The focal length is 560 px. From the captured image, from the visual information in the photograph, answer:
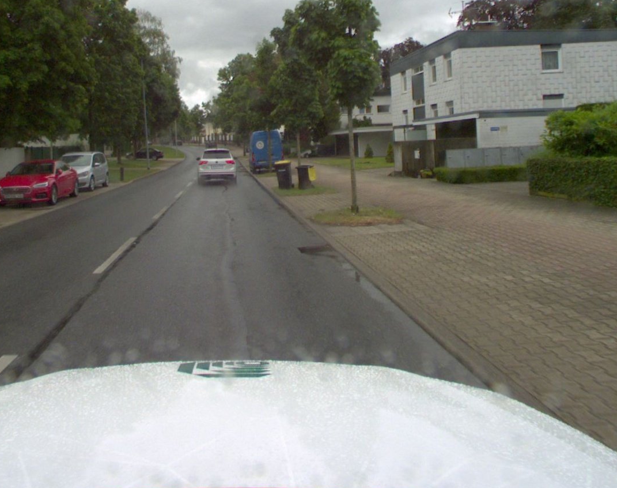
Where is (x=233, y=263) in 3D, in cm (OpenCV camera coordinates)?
(-107, 25, 773)

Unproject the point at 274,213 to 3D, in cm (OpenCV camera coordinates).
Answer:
(-90, -75, 1382)

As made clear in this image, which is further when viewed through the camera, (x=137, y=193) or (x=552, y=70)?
(x=552, y=70)

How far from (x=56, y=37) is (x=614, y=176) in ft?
49.1

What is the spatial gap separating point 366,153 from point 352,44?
32.7 metres

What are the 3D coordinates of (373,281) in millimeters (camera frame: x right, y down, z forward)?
(680, 381, 6684)

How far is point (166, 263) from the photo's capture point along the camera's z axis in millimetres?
7692

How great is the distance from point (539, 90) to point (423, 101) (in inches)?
337

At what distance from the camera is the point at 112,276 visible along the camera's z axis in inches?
269

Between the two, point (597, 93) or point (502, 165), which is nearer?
point (502, 165)

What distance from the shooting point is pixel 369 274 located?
275 inches

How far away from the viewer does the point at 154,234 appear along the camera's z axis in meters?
10.3

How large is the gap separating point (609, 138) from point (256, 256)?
793cm

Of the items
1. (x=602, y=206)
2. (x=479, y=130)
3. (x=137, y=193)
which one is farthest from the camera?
(x=479, y=130)

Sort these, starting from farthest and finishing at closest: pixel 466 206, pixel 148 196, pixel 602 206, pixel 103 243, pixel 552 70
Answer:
1. pixel 552 70
2. pixel 148 196
3. pixel 466 206
4. pixel 602 206
5. pixel 103 243

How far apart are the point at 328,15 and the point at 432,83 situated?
1019 inches

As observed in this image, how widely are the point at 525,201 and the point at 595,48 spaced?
23.7 meters

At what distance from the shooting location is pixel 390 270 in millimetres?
7155

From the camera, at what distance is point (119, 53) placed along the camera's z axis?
37403 mm

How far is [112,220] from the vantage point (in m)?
12.5

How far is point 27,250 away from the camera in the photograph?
28.3 ft

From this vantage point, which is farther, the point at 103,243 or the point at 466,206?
the point at 466,206

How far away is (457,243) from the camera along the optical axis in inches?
342
